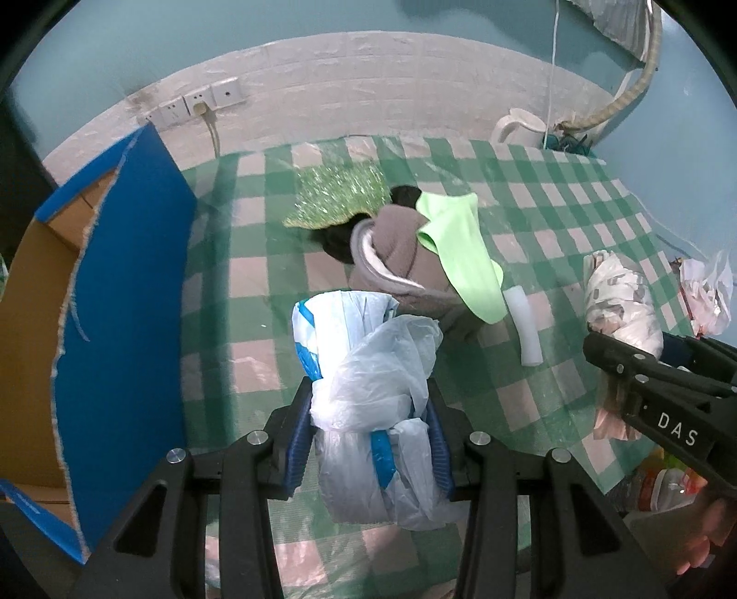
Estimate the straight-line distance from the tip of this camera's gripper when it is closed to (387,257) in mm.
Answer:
87

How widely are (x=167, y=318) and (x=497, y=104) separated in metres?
1.017

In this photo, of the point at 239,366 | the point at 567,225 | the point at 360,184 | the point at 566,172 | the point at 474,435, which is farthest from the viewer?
the point at 566,172

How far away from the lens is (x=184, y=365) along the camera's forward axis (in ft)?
0.594

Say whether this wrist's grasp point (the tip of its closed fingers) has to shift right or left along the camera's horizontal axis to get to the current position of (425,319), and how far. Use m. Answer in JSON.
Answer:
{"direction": "right", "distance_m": 0.026}

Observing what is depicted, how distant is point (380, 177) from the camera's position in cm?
21.1

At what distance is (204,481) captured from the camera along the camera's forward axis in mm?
61

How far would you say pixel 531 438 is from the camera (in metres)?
0.174

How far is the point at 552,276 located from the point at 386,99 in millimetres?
721

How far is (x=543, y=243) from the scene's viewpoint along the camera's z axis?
0.258m

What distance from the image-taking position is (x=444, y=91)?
63.1 cm

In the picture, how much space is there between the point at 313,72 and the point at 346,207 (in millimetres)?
665

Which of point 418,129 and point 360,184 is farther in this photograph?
point 418,129

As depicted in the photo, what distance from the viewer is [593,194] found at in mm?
290

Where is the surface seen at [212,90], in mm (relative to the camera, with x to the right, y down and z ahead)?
(-413, -594, 501)

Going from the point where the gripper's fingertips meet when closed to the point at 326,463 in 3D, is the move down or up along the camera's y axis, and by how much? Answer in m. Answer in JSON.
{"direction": "down", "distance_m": 0.018}

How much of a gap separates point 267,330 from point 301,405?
4.31 inches

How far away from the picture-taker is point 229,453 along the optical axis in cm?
6.6

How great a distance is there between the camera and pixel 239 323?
0.188 m

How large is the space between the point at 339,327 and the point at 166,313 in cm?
16.0

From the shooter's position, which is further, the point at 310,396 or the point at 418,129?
the point at 418,129

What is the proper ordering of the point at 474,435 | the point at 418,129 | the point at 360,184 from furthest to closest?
1. the point at 418,129
2. the point at 360,184
3. the point at 474,435

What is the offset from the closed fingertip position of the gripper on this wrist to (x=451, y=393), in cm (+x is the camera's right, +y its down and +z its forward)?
(6.2, 2.5, 6.3)

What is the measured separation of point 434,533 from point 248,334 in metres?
0.188

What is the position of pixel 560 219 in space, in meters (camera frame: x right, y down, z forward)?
(0.237, -0.112, 0.273)

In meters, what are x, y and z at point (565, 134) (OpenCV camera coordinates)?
(0.775, -0.686, 0.732)

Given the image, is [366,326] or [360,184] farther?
[360,184]
